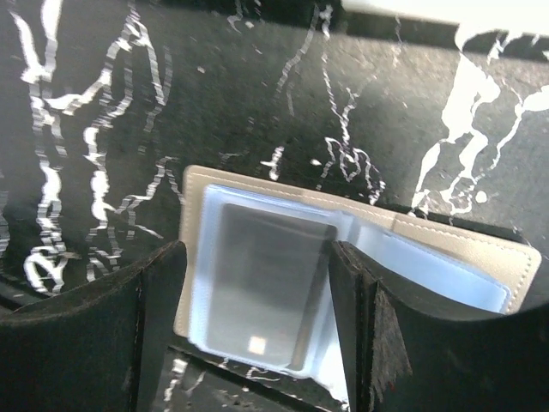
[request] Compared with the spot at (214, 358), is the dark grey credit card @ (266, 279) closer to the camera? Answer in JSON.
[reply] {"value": true}
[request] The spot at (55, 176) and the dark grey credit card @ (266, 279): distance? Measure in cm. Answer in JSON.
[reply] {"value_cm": 14}
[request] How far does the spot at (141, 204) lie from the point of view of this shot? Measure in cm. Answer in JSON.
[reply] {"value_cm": 18}
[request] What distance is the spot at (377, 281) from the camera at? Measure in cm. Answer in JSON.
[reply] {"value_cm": 9}
